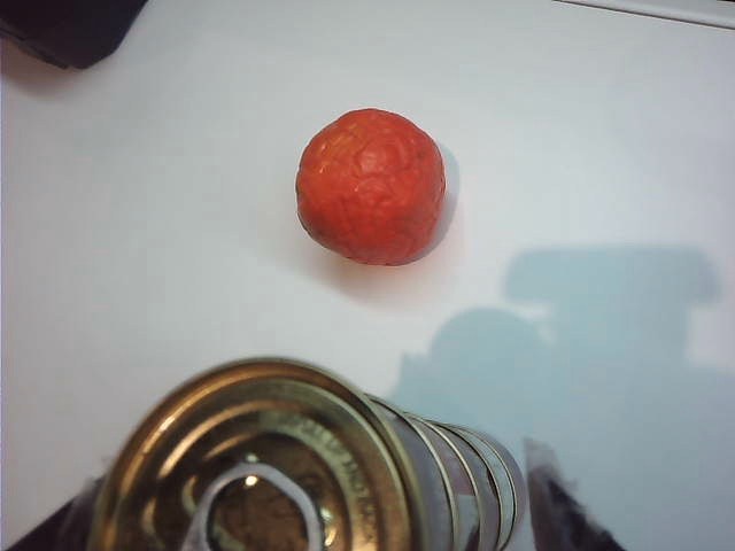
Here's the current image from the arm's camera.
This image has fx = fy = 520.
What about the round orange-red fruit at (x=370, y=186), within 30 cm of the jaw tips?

Yep

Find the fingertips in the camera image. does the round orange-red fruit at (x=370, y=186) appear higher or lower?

Higher

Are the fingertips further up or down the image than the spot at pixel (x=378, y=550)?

Up

